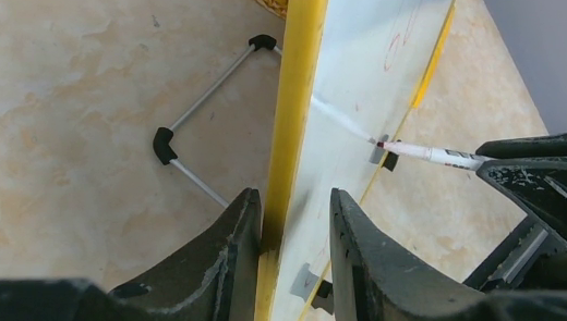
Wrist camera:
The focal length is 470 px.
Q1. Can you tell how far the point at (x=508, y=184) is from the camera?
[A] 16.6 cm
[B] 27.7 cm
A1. B

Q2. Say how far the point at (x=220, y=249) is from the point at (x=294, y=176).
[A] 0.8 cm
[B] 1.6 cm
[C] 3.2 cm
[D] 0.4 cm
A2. C

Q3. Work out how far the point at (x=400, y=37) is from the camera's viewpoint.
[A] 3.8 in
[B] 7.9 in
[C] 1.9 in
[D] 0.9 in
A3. B

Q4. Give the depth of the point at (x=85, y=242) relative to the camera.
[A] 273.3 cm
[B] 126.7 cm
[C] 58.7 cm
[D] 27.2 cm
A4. D

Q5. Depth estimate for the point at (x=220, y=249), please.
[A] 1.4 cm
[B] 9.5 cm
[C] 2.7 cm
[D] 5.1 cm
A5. B

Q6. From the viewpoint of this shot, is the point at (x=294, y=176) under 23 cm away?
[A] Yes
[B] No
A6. A

